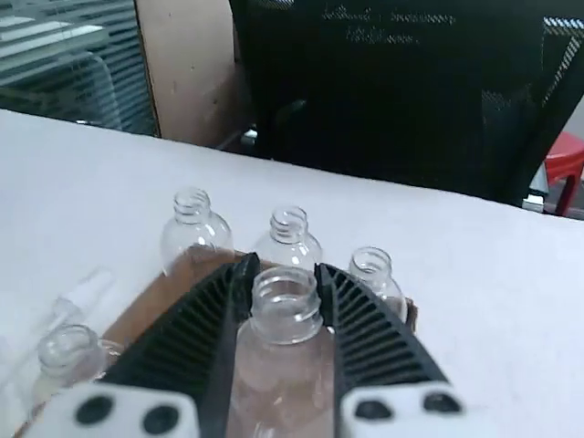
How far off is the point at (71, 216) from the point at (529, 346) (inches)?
17.7 in
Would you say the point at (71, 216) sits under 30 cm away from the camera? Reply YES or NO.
NO
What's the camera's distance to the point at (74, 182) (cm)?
52.0 cm
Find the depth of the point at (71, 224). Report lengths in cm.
44.4 cm
